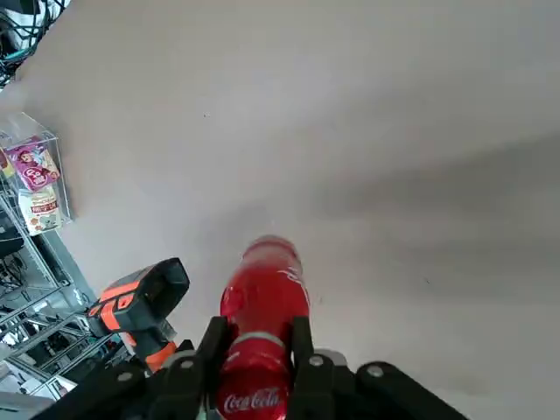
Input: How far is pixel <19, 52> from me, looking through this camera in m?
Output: 0.80
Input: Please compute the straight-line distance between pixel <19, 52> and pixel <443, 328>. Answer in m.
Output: 1.07
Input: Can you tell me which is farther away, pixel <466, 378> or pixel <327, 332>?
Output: pixel <327, 332>
